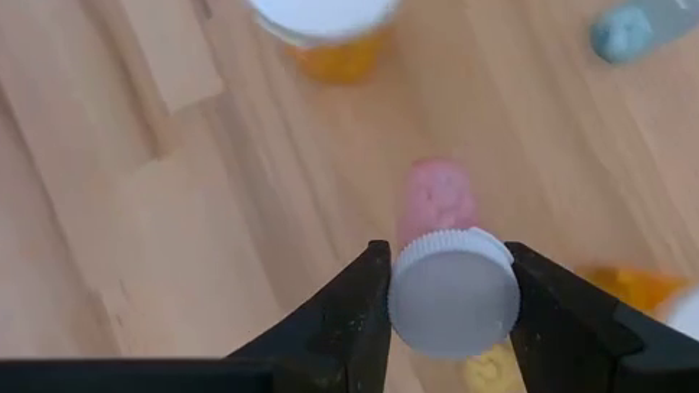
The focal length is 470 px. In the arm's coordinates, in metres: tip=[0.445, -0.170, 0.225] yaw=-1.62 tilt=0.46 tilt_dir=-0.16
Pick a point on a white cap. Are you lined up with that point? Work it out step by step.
White cap: pixel (454, 295)
Where the gripper would land: (454, 257)
Error right in the image ≈ -0.004 m
Error up in the image ≈ -0.005 m
Image right, in the arm's axes = (cos(yaw), sin(yaw)) = (cos(-1.62), sin(-1.62)) = (-0.049, -0.999)
Image up, in the arm's axes = (-sin(yaw), cos(yaw)) = (0.999, -0.049)
Move = error right × image right + error up × image up = -0.004 × (-0.049, -0.999) + (-0.005) × (0.999, -0.049) = (-0.005, 0.004) m
Target = tip + move = (0.445, -0.170) + (-0.005, 0.004) = (0.440, -0.166) m
Length of the move = √((-0.005)² + 0.004²) = 0.006 m
Lined up (within 0.02 m)? 0.006 < 0.02, so yes
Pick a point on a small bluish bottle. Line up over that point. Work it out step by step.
Small bluish bottle: pixel (672, 3)
Where the gripper would land: (454, 257)
Error right in the image ≈ 0.072 m
Error up in the image ≈ 0.076 m
Image right, in the arm's axes = (cos(yaw), sin(yaw)) = (cos(-1.62), sin(-1.62)) = (-0.049, -0.999)
Image up, in the arm's axes = (-sin(yaw), cos(yaw)) = (0.999, -0.049)
Move = error right × image right + error up × image up = 0.072 × (-0.049, -0.999) + 0.076 × (0.999, -0.049) = (0.072, -0.076) m
Target = tip + move = (0.445, -0.170) + (0.072, -0.076) = (0.517, -0.246) m
Length of the move = √(0.072² + (-0.076)²) = 0.105 m
Already lined up (within 0.02 m)? 0.105 ≥ 0.02, so no
